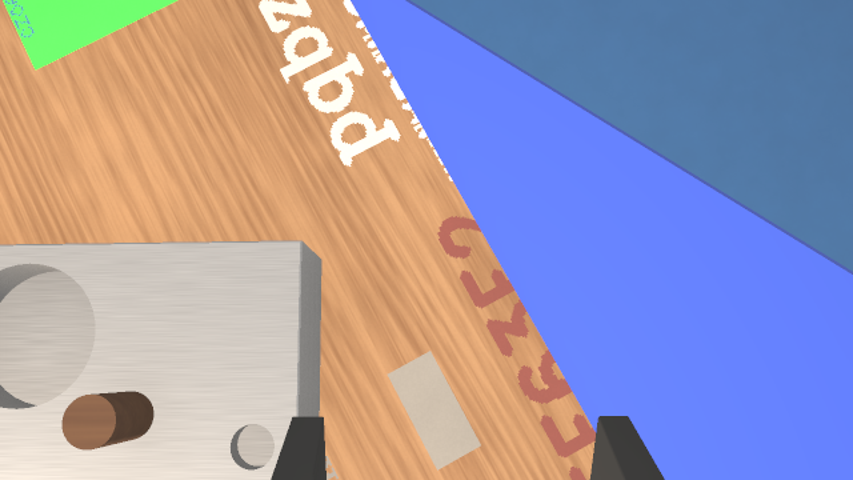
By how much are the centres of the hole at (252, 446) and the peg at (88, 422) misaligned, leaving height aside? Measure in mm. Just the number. 38
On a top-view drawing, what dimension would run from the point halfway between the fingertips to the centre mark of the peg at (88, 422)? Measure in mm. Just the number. 95
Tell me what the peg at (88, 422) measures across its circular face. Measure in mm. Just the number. 14
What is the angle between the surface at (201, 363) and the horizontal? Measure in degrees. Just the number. 0
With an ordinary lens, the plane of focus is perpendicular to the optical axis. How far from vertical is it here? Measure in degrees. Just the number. 80
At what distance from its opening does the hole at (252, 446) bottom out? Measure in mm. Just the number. 8
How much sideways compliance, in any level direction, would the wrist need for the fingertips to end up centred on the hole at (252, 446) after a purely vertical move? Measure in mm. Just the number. 58
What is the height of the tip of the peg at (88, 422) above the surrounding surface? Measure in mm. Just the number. 25
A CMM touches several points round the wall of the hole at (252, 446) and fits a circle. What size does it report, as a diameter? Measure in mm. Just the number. 13
